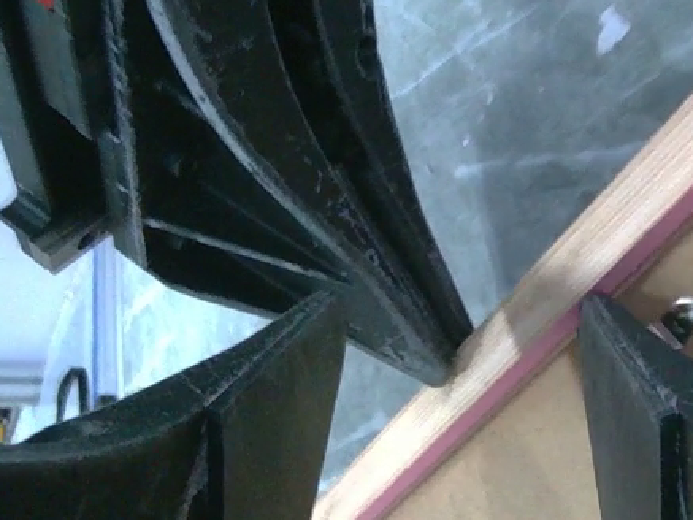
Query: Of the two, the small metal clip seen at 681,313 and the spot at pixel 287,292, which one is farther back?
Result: The spot at pixel 287,292 is further.
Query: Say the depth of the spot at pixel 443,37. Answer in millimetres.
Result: I'd estimate 237 mm.
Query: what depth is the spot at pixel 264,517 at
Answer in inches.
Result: Maybe 4.0 in.
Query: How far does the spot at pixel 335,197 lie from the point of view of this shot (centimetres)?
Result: Looks like 14.8 cm.
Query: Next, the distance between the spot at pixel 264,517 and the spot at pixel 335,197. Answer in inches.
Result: About 2.7 in.
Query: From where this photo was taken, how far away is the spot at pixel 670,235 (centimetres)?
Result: Maybe 13.0 cm.
